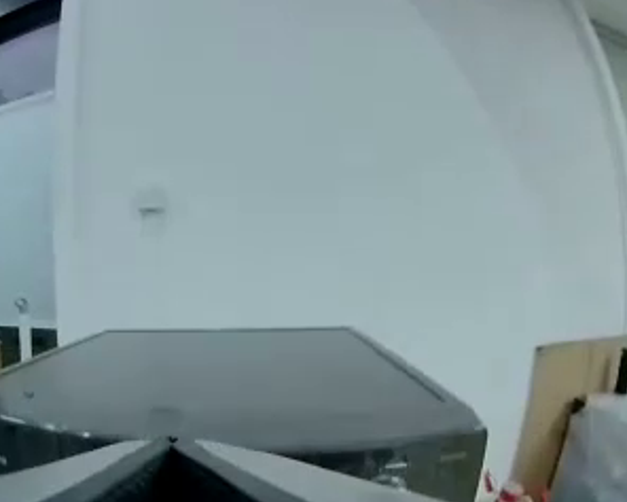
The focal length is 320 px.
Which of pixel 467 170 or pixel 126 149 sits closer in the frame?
pixel 126 149

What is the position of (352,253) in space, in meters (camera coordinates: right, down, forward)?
(0.121, 0.006, 1.049)

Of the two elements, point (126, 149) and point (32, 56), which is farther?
point (32, 56)

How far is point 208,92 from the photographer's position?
1.004 meters

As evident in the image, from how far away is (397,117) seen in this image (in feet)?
3.617

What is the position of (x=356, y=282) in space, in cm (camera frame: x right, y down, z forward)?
(13.6, 9.7, 104.6)

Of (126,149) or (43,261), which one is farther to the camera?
(43,261)

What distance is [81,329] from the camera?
2.817 feet

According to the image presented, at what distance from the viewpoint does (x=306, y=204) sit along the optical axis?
1.033 metres

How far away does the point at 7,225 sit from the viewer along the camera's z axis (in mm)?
1130

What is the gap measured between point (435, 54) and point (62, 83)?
1.376 m

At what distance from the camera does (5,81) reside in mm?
1175

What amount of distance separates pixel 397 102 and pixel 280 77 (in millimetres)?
392

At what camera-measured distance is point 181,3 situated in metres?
1.005

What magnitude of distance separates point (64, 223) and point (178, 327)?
555mm

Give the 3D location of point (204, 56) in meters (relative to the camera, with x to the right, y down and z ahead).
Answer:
(-0.326, -0.694, 1.009)

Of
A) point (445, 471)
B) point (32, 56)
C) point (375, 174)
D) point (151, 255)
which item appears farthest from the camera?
point (32, 56)

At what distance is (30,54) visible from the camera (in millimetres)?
1214

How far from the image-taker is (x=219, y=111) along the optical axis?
1.006m

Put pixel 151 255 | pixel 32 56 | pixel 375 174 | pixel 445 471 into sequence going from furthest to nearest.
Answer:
pixel 32 56, pixel 375 174, pixel 151 255, pixel 445 471

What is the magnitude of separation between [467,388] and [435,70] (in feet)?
3.524

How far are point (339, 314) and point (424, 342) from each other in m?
0.301

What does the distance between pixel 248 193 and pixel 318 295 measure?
0.384 m
